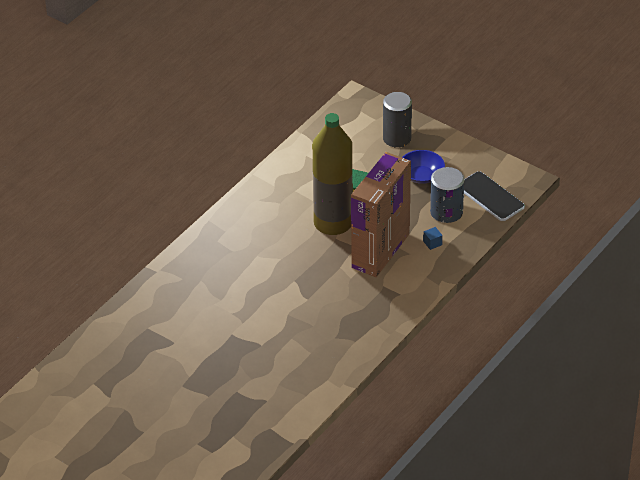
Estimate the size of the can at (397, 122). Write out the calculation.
Physical size ≈ 13.1 cm
Edge pixels: (397, 92), (397, 147)
Apparent size = 147 - 92 = 55 px
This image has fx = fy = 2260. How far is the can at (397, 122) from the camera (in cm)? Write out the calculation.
Depth = focal length × physical size / apparent size = 2260 × 13.1 / 55 = 538.3 cm
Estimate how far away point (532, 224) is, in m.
6.369
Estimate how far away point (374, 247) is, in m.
4.892
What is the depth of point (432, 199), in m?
5.047
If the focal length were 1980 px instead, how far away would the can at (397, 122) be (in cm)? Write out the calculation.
Depth = focal length × physical size / apparent size = 1980 × 13.1 / 55 = 471.6 cm
